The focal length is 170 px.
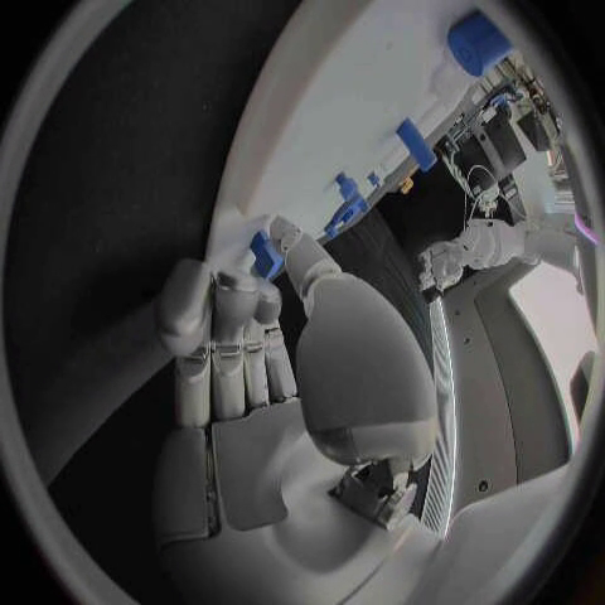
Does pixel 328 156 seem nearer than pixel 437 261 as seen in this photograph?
Yes

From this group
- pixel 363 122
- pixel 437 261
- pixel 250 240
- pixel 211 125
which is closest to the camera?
pixel 211 125

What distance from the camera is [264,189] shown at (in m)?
0.066

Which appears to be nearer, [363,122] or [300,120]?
[300,120]

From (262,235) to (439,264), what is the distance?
0.464m

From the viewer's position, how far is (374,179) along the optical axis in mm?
206

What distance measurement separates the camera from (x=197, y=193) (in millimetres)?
63

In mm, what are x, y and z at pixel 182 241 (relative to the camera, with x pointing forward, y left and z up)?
(77, 63, 27)

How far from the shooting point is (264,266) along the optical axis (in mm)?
122

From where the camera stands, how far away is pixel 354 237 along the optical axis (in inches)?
58.68

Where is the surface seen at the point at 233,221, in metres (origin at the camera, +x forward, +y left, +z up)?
(0.087, 0.036, 0.037)

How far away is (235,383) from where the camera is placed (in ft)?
0.283

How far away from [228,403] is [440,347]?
9.191ft

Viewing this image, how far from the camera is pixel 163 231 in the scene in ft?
0.202

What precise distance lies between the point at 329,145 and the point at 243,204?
48 mm

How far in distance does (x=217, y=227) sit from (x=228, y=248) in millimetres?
27

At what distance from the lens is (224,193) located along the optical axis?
68 mm

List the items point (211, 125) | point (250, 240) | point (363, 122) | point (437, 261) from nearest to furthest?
point (211, 125) → point (363, 122) → point (250, 240) → point (437, 261)

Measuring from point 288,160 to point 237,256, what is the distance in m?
0.080

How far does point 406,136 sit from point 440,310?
313.1 cm

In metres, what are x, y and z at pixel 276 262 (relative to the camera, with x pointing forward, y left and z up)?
(0.117, 0.015, 0.022)

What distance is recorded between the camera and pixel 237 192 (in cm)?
6.7
